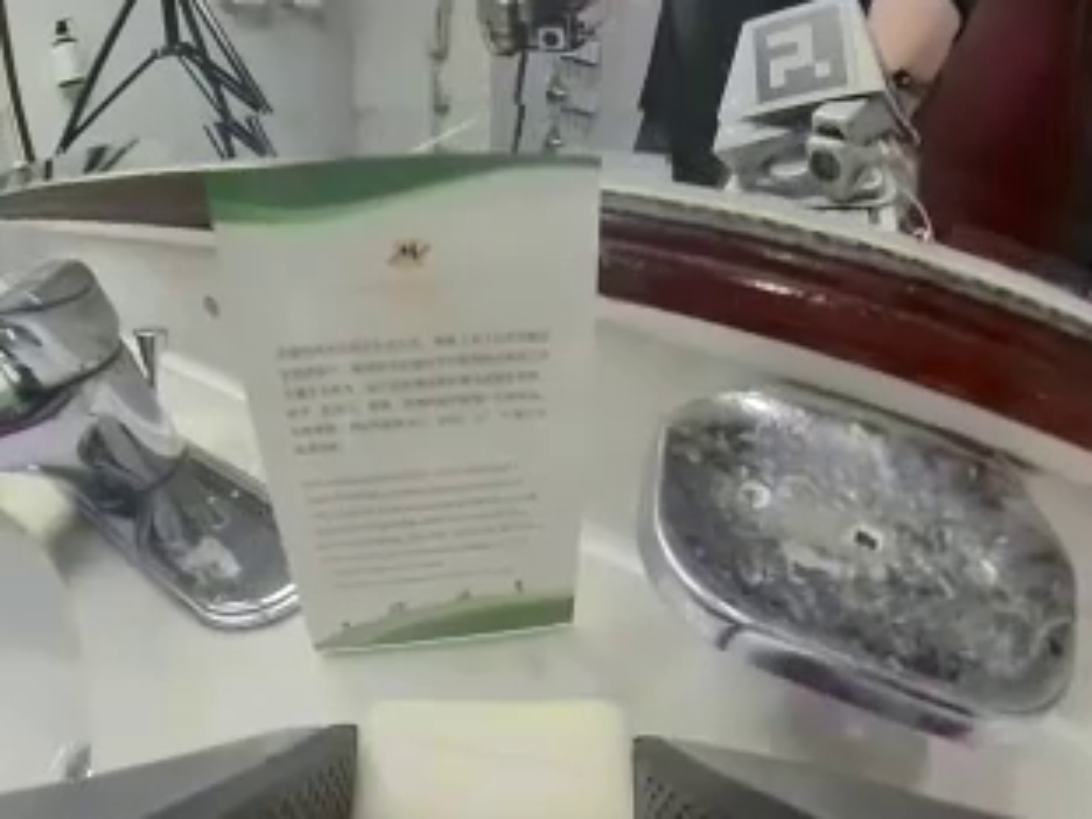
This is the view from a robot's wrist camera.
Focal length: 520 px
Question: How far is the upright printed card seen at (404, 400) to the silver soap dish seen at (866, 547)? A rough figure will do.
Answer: about 12cm

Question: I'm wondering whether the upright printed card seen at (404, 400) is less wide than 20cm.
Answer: yes

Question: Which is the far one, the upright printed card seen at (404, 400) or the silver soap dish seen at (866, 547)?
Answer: the upright printed card

